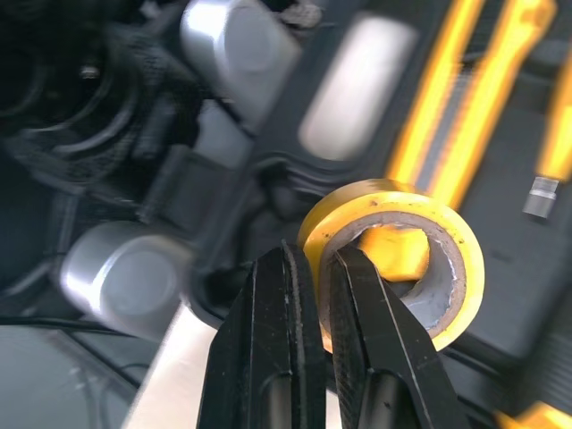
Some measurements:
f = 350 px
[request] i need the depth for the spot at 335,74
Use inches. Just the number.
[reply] 6.0
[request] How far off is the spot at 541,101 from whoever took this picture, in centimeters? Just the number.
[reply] 13.8
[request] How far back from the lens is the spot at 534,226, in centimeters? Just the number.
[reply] 12.6
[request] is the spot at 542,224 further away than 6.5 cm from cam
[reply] Yep
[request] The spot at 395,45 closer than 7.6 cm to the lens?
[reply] Nope
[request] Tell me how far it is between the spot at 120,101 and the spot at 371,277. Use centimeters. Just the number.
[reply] 20.6
